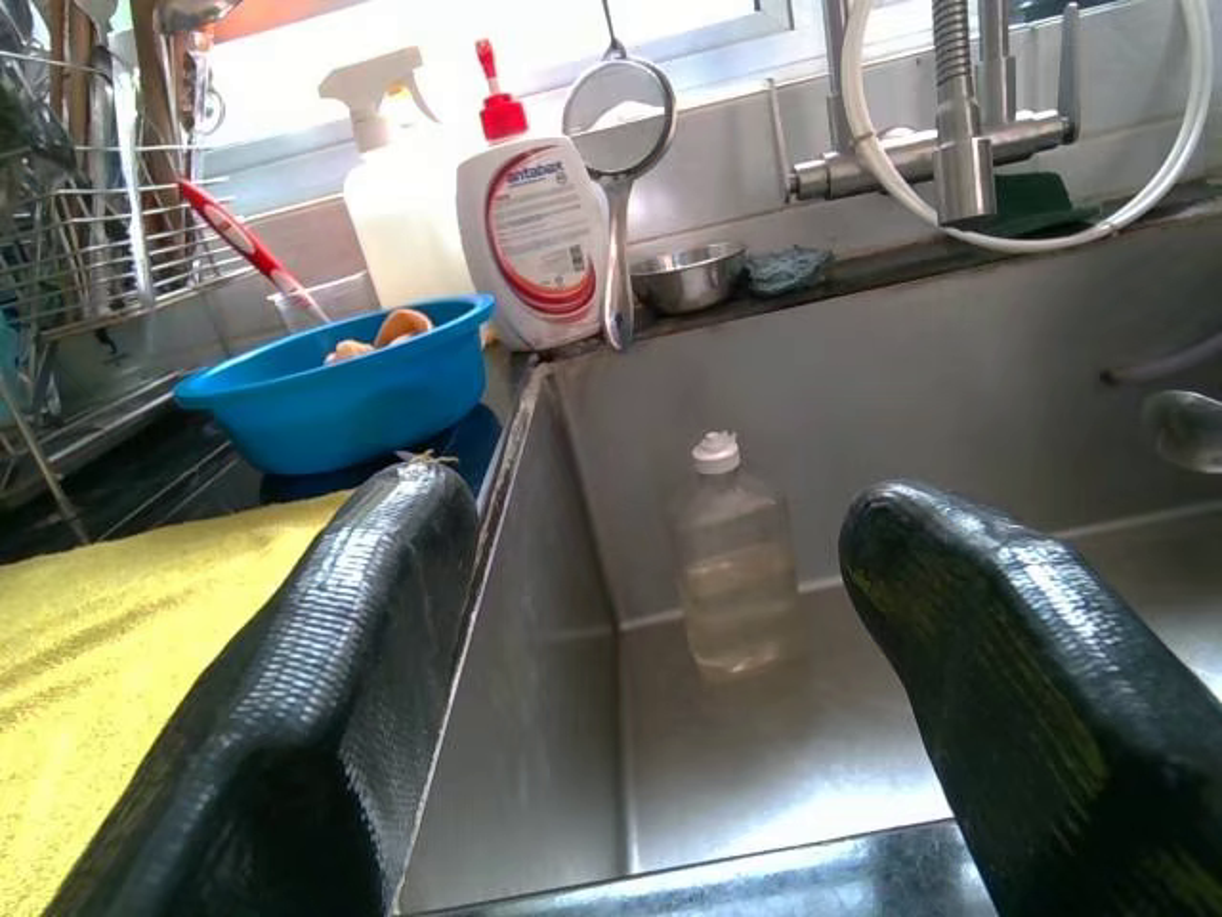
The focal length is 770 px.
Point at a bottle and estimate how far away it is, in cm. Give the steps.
Position in the image: (734, 562)
Endpoints: (679, 559), (791, 547)
Size in pixels = √((791 - 679)² + (559 - 547)²) = 113 px
Actual size ≈ 7.7 cm
Distance = focal length · actual size / size in pixels = 770 · 7.7 / 113 = 52.5 cm
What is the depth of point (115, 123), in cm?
41.0
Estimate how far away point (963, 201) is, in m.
0.318
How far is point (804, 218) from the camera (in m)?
0.532
